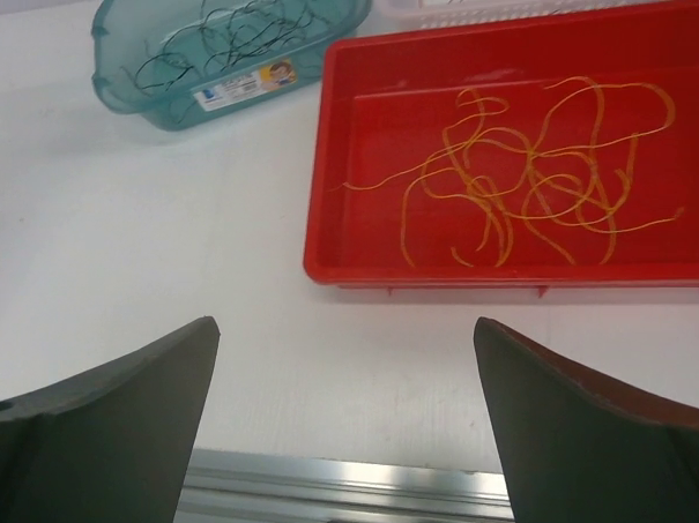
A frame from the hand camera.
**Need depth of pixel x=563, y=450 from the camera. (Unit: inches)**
3.3

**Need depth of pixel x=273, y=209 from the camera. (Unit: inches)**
21.4

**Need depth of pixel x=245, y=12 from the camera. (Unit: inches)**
26.9

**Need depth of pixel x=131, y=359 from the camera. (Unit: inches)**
3.9

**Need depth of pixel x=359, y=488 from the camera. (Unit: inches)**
16.1

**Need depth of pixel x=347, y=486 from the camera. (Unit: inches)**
16.2

